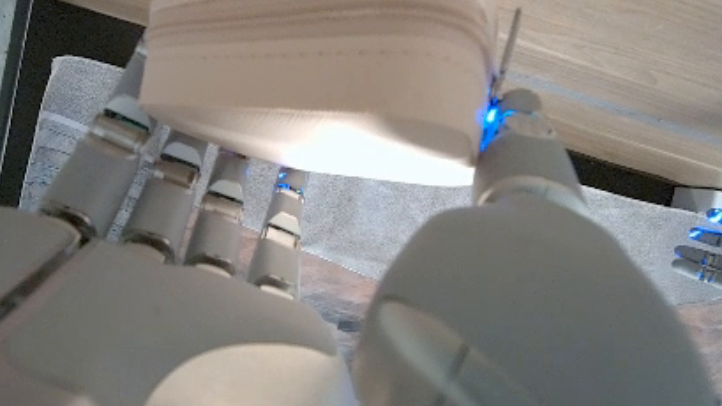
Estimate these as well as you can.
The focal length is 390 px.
Q1. Camera distance of the spot at [588, 193]? Roughly is fine. Don't use digits.
A1. eighty centimetres

Q2. Work out how far the spot at [412, 228] is from the camera's viewpoint. Roughly is fine. Don't use digits.
A2. seventy centimetres

Q3. The spot at [336, 281] — depth? Roughly is fine. Don't use digits.
A3. sixty-seven centimetres

Q4. What depth would a depth sensor at the camera report for the spot at [59, 16]? Roughly is fine. Don't use digits.
A4. fifty-two centimetres

Q5. At what distance from the camera does the spot at [94, 20] appear? Roughly is fine. Don't use digits.
A5. fifty-four centimetres

